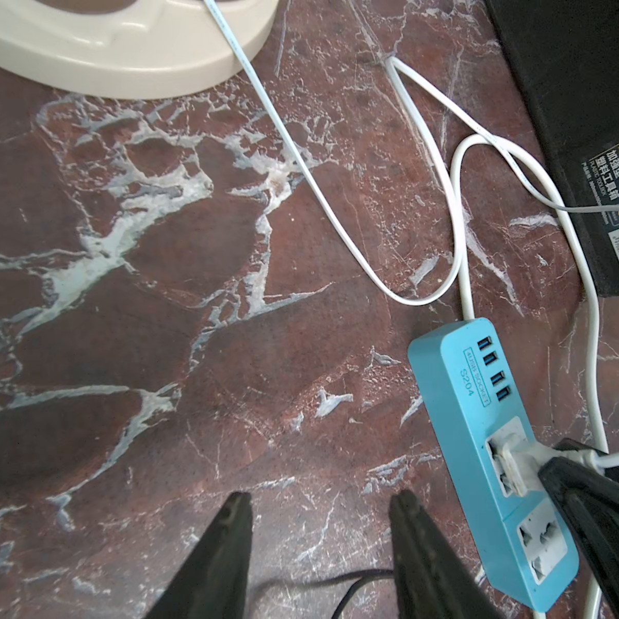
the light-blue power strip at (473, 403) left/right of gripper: Right.
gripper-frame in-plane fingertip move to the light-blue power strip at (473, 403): Right 9 centimeters; down 5 centimeters.
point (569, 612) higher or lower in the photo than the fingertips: Lower.
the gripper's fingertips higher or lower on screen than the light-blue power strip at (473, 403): Lower.
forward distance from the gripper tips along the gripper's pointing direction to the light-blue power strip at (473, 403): 10 centimeters.
